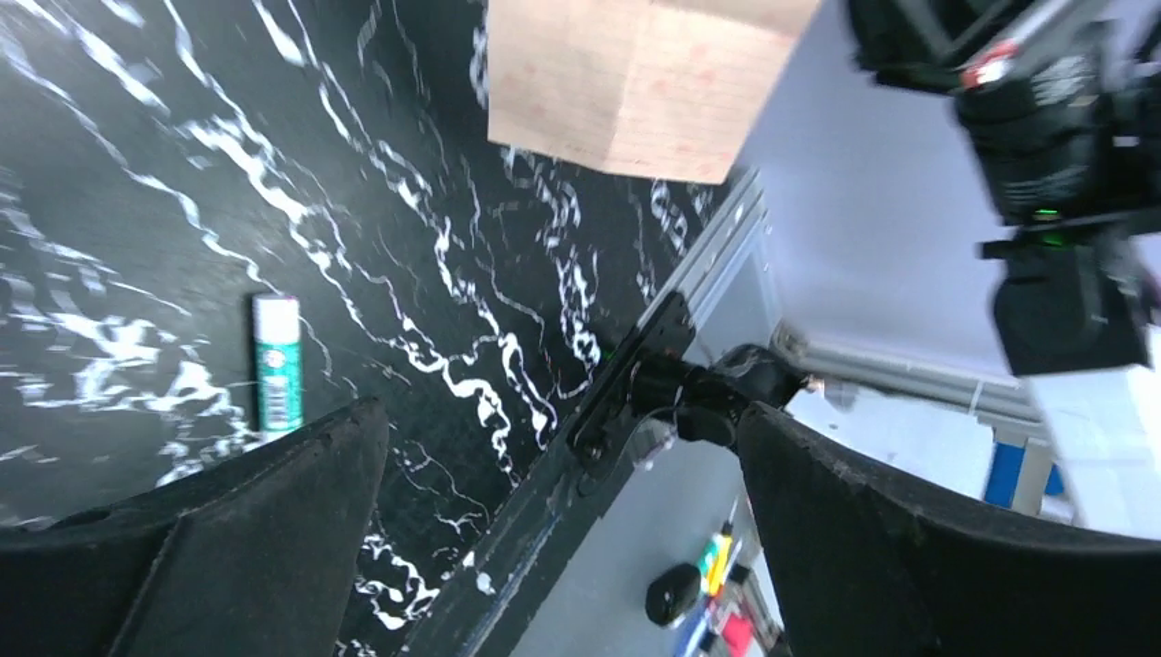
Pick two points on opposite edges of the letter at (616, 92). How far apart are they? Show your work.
Real size: about 13.5 cm
Endpoints: (489, 92), (770, 92)
Apparent size = 770 - 489 = 281 px
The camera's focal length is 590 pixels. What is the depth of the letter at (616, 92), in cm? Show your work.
Depth = focal length * real size / apparent size = 590 * 13.5 / 281 = 28.3 cm
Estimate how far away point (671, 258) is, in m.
0.59
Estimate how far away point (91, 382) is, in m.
0.26
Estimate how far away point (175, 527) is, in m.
0.07
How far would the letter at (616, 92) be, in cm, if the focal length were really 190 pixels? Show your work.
Depth = focal length * real size / apparent size = 190 * 13.5 / 281 = 9.1 cm
